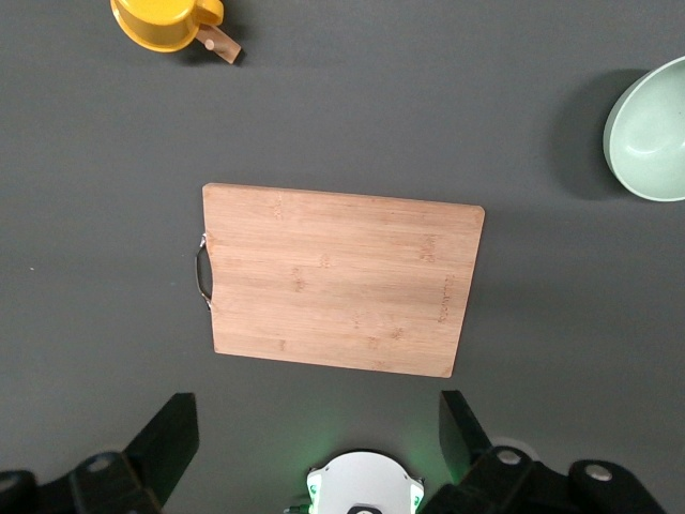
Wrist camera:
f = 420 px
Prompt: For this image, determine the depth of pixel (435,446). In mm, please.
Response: 628

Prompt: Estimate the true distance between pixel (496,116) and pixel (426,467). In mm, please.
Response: 522

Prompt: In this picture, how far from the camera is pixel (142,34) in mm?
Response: 374

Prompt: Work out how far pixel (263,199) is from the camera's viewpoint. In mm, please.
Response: 489

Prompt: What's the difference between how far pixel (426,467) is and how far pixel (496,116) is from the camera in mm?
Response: 203

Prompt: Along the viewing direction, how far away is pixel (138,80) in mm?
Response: 459

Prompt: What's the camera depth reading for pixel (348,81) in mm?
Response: 443

